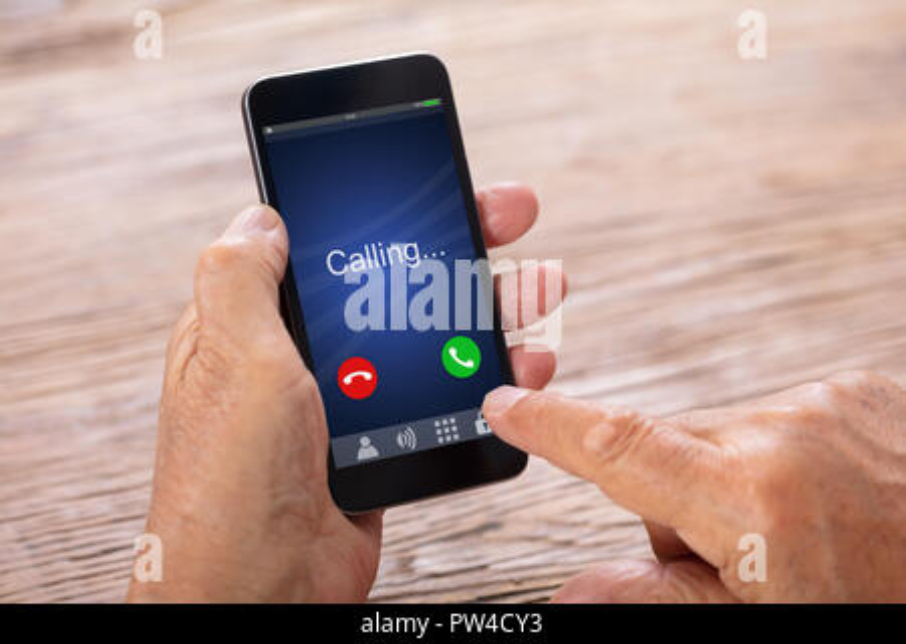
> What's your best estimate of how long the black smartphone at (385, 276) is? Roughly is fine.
13 cm
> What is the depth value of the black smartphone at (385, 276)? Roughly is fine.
45 cm
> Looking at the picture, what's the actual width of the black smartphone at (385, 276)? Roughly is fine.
6 cm
